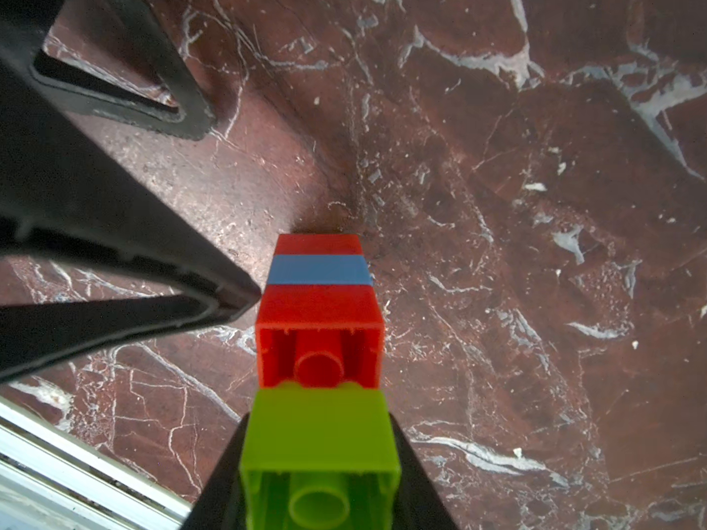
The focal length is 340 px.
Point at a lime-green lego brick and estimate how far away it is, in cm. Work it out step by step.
Pixel: (319, 468)
Edges: (240, 462), (399, 462)
Span in the image = 399 - 240 = 159 px
Physical span: about 3.2 cm
Depth = focal length * physical span / span in the image = 340 * 3.2 / 159 = 6.8 cm
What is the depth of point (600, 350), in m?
0.207
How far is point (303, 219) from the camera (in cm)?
17.7
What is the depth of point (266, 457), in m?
0.067
